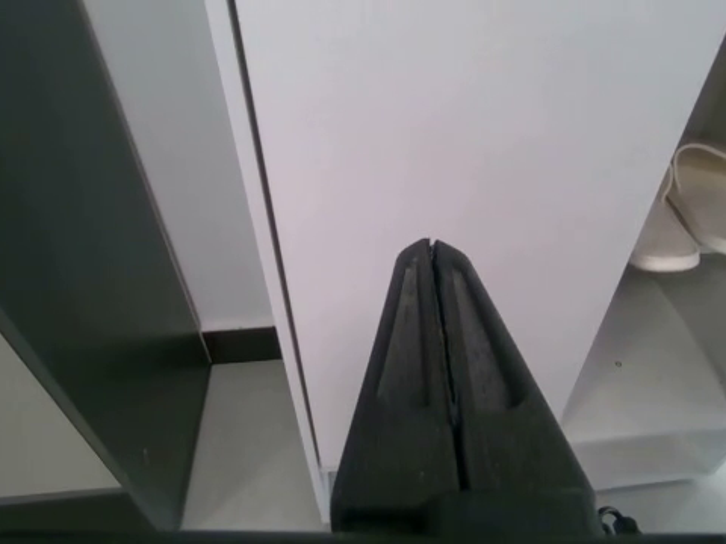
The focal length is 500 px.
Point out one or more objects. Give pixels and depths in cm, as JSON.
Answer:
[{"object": "white slippers", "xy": [713, 204], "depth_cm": 42.1}]

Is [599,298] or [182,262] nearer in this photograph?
[599,298]

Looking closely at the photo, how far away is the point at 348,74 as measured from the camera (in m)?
0.227

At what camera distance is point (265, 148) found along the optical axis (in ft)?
0.814

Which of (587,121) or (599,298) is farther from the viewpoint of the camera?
(599,298)

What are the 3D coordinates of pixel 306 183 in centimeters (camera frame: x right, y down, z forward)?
(-2.9, -4.6, 26.3)

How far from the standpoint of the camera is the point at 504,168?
266 mm

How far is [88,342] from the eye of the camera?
15.92 inches

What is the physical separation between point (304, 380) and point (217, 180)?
268mm

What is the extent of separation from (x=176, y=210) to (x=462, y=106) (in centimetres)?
41.0

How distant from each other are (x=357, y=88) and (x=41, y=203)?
25.6cm

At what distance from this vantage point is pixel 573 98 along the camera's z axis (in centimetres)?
24.3

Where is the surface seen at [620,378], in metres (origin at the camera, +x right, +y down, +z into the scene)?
(0.287, 0.119, 0.529)

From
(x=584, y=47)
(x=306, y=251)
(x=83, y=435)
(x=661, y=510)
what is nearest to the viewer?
(x=584, y=47)

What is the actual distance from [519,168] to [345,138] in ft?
0.316

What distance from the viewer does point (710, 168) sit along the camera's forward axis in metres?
0.451

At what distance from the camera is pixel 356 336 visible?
1.131 ft

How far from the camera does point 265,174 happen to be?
260mm
